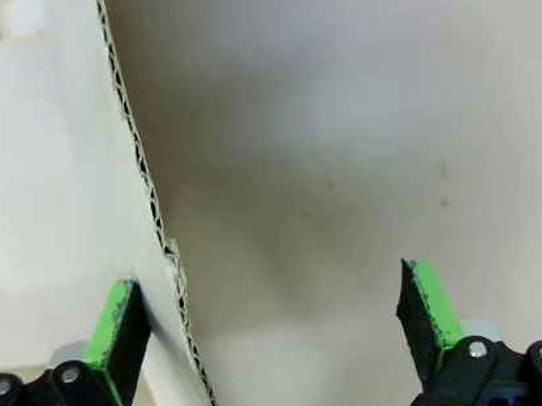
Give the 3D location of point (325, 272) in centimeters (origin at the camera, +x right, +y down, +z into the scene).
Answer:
(3.8, 4.9, 32.8)

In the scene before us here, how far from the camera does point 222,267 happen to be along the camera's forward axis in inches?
12.79

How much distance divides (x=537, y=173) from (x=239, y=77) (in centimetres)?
22.8

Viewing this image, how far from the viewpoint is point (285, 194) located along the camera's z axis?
12.40 inches

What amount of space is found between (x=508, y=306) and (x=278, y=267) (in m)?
0.187

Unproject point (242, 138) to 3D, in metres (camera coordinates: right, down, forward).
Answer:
(-0.018, -0.042, 0.306)

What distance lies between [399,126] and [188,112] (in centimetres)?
14.0

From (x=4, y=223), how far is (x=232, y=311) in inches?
7.07

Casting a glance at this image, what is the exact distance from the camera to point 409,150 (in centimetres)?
31.0

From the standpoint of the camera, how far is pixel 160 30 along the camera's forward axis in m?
0.290

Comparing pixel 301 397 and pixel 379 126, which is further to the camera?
pixel 301 397

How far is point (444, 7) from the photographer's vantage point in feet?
0.950

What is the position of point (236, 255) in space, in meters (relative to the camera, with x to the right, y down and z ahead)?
(-0.023, 0.036, 0.323)

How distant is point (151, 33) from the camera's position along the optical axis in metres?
0.290

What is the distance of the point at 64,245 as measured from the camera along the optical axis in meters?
0.315

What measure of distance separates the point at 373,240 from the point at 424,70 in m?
0.120

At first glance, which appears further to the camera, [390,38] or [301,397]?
[301,397]

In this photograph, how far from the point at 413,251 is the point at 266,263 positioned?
10.4 centimetres

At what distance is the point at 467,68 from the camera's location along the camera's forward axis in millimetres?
299

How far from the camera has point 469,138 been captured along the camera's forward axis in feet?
1.016
